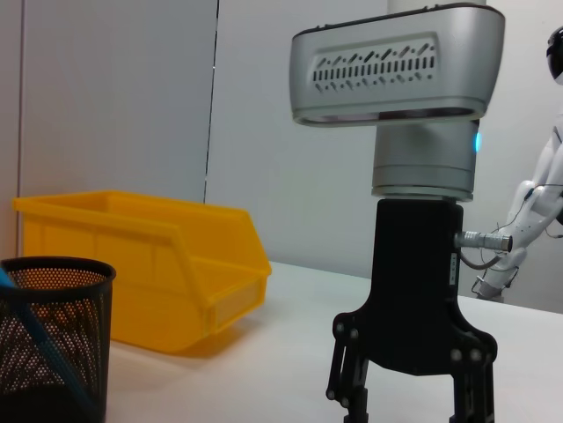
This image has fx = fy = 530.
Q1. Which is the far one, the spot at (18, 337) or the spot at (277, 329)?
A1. the spot at (277, 329)

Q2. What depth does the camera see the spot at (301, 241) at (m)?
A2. 0.870 m

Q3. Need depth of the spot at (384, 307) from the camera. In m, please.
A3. 0.286 m

